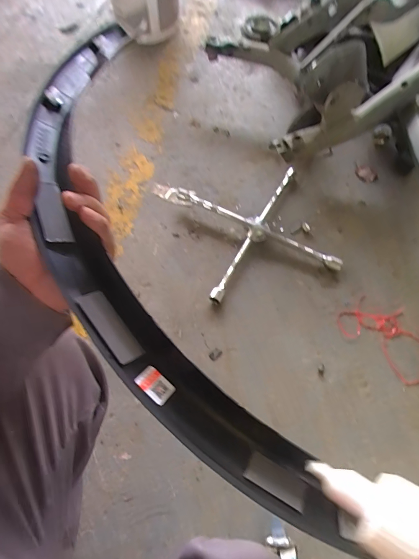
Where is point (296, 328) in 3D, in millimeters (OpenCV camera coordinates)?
(200, 114, 732)

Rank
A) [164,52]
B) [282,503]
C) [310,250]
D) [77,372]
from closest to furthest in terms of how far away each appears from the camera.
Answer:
[282,503] < [77,372] < [310,250] < [164,52]

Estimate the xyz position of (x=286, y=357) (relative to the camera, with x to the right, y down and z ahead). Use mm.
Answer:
(172, 177, 706)

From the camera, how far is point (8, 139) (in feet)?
3.059

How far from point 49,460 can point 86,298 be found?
0.216 m

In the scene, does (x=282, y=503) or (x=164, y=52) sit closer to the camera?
(x=282, y=503)

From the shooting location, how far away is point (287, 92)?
3.581ft

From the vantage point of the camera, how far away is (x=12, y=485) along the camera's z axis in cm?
30.8

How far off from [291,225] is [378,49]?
28.48 inches

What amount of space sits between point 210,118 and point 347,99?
0.433 m

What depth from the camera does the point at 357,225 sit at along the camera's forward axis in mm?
854

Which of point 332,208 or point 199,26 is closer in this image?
point 332,208

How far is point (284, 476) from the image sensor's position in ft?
0.842

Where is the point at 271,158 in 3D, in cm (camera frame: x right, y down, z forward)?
(17.3, -33.5, 94.0)

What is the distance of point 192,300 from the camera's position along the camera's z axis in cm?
75.1

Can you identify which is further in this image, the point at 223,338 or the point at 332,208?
the point at 332,208

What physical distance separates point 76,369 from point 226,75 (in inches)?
43.76

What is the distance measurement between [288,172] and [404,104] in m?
0.313

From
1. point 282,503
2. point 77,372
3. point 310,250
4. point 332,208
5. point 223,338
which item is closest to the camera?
point 282,503

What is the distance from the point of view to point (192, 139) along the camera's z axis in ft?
3.339

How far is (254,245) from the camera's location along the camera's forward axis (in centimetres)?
80.3

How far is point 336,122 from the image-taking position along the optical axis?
0.818 meters

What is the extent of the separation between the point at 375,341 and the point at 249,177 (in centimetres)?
54.0
